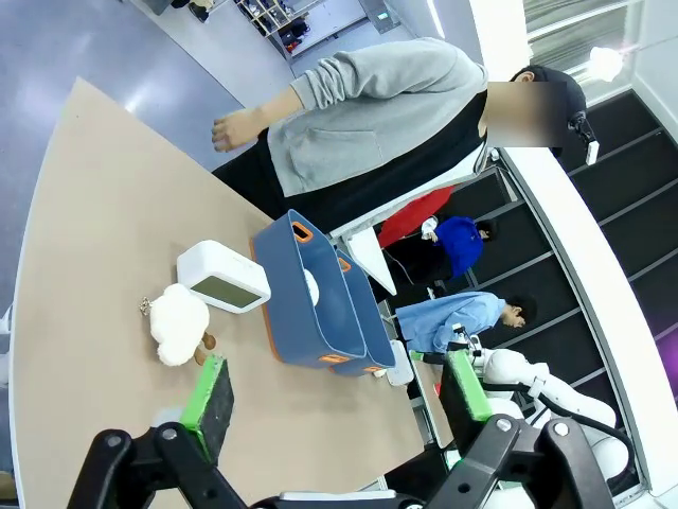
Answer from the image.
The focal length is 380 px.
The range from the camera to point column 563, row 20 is 10 feet.
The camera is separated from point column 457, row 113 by 3 feet.
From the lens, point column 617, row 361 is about 11 feet away.
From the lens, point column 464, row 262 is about 10 feet away.
